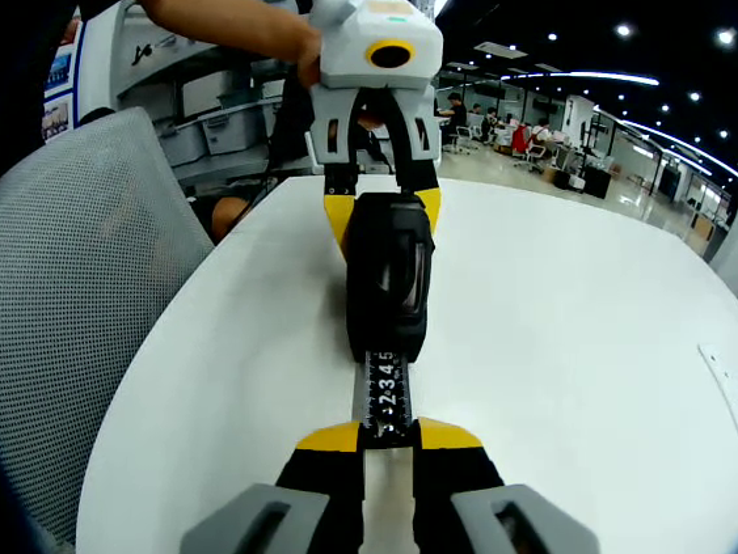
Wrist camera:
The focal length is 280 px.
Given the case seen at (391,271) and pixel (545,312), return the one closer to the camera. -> the case seen at (391,271)
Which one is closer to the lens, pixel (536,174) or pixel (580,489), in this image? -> pixel (580,489)
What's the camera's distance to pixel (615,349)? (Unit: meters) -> 0.159 m
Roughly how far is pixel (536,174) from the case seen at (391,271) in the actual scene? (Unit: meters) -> 4.746 m
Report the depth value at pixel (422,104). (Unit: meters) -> 0.171 m
